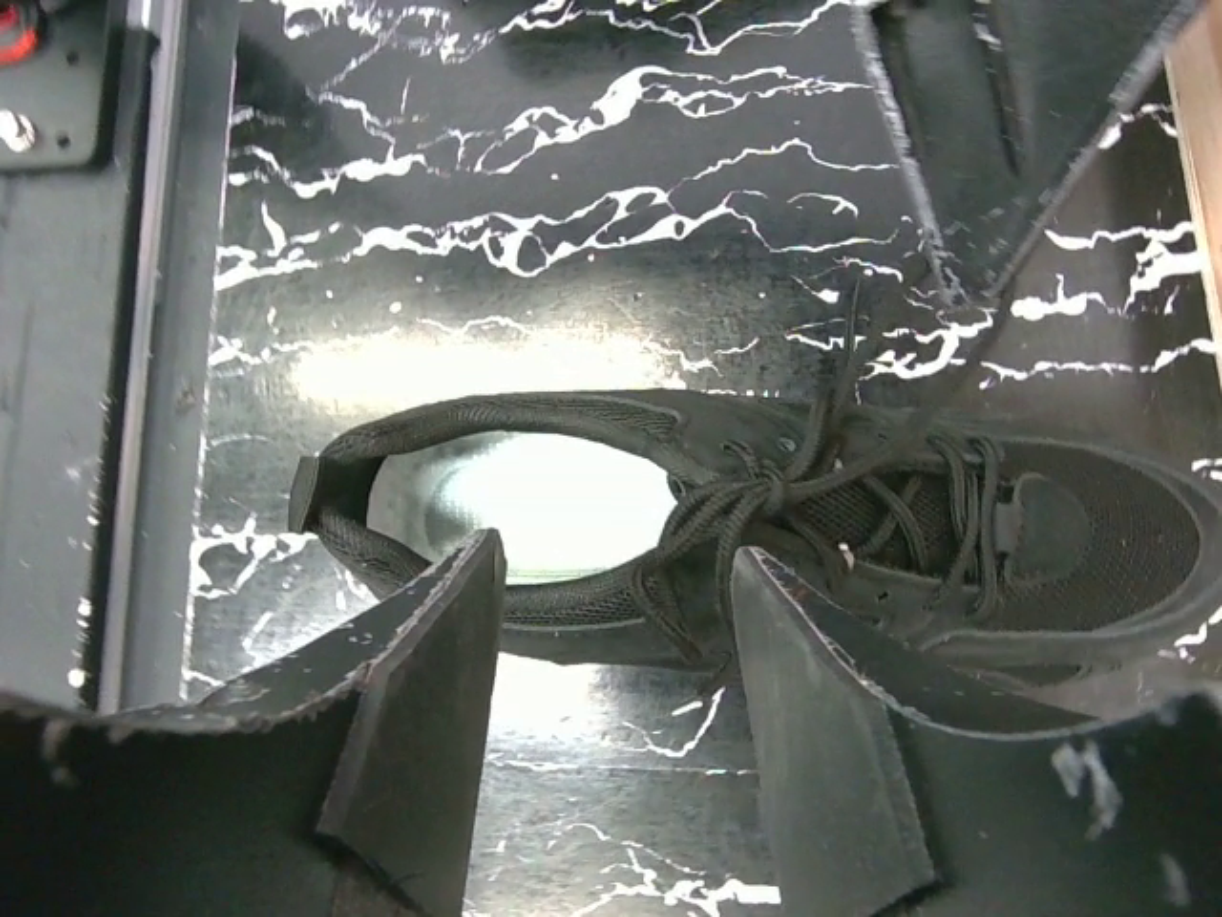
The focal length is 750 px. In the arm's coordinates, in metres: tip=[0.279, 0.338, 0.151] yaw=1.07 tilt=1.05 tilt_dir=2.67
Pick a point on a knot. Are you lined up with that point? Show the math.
Knot: at (776, 493)
Where the gripper would land, going straight down: (621, 572)
Error right in the picture ≈ 0.037 m
Error up in the picture ≈ 0.017 m
Picture right, in the arm's axes = (cos(yaw), sin(yaw)) = (cos(1.07), sin(1.07)) = (0.480, 0.877)
Picture up, in the arm's axes = (-sin(yaw), cos(yaw)) = (-0.877, 0.480)
Move = error right · picture right + error up · picture up = 0.037 · (0.480, 0.877) + 0.017 · (-0.877, 0.480) = (0.003, 0.041) m
Goal = tip + move = (0.279, 0.338) + (0.003, 0.041) = (0.282, 0.379) m
Length of the move = √(0.003² + 0.041²) = 0.041 m
Lined up (within 0.02 m)? 0.041 ≥ 0.02, so no
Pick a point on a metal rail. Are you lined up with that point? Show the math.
Metal rail: at (144, 344)
Where the gripper would land, going straight down: (621, 572)
Error right in the picture ≈ -0.212 m
Error up in the picture ≈ 0.105 m
Picture right, in the arm's axes = (cos(yaw), sin(yaw)) = (cos(1.07), sin(1.07)) = (0.480, 0.877)
Picture up, in the arm's axes = (-sin(yaw), cos(yaw)) = (-0.877, 0.480)
Move = error right · picture right + error up · picture up = -0.212 · (0.480, 0.877) + 0.105 · (-0.877, 0.480) = (-0.194, -0.136) m
Goal = tip + move = (0.279, 0.338) + (-0.194, -0.136) = (0.085, 0.202) m
Length of the move = √((-0.194)² + (-0.136)²) = 0.237 m
Lined up (within 0.02 m)? 0.237 ≥ 0.02, so no
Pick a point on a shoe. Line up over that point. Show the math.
Shoe: at (802, 526)
Where the gripper would land, going straight down: (621, 572)
Error right in the picture ≈ 0.044 m
Error up in the picture ≈ 0.011 m
Picture right, in the arm's axes = (cos(yaw), sin(yaw)) = (cos(1.07), sin(1.07)) = (0.480, 0.877)
Picture up, in the arm's axes = (-sin(yaw), cos(yaw)) = (-0.877, 0.480)
Move = error right · picture right + error up · picture up = 0.044 · (0.480, 0.877) + 0.011 · (-0.877, 0.480) = (0.011, 0.044) m
Goal = tip + move = (0.279, 0.338) + (0.011, 0.044) = (0.290, 0.382) m
Length of the move = √(0.011² + 0.044²) = 0.045 m
Lined up already (within 0.02 m)? 0.045 ≥ 0.02, so no
